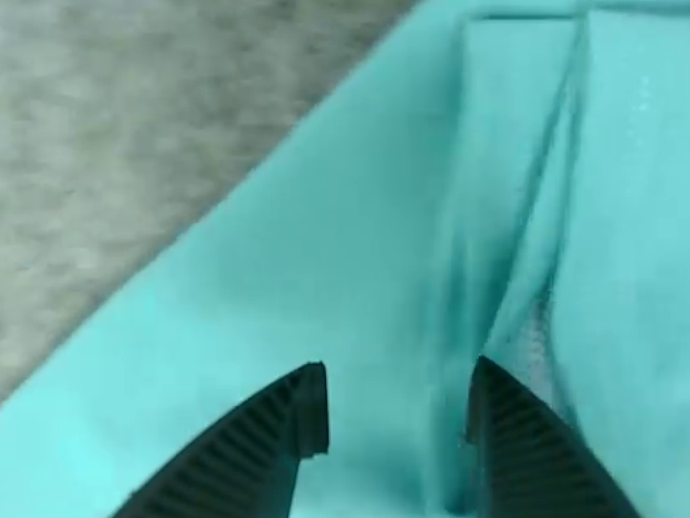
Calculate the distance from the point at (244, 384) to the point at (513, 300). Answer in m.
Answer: 0.073
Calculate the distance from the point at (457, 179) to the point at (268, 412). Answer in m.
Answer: 0.065
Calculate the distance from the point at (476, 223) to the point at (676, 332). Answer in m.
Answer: 0.050
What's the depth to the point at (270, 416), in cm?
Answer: 10.9
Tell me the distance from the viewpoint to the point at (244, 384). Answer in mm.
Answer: 158
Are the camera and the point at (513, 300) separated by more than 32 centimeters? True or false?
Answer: false
